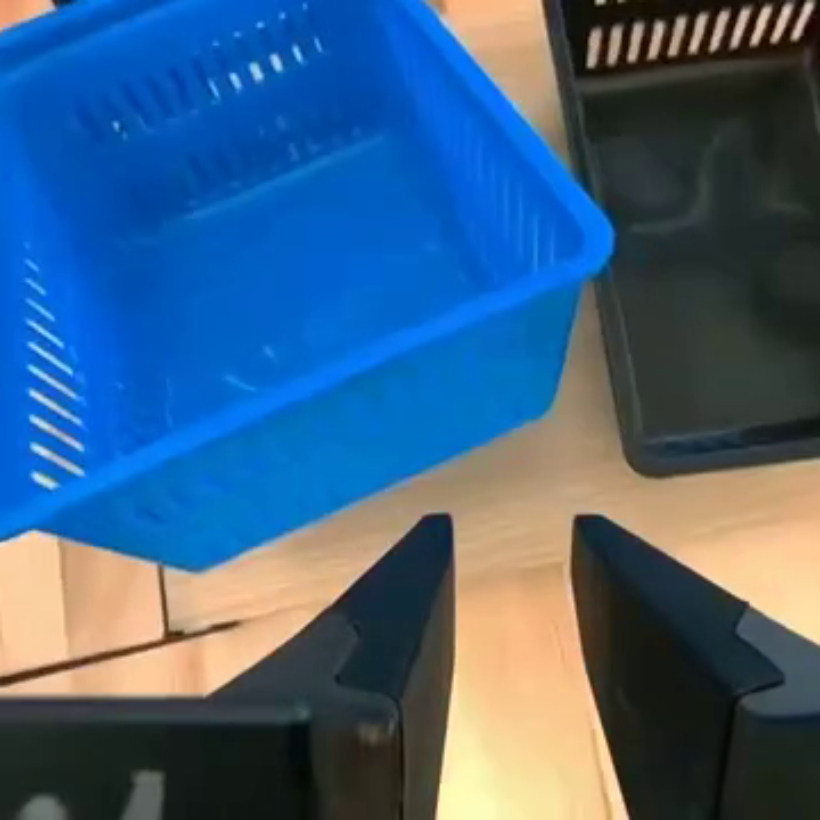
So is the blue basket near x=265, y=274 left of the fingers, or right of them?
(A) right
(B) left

(B)

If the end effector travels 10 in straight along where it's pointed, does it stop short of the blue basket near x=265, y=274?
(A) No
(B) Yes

(A)

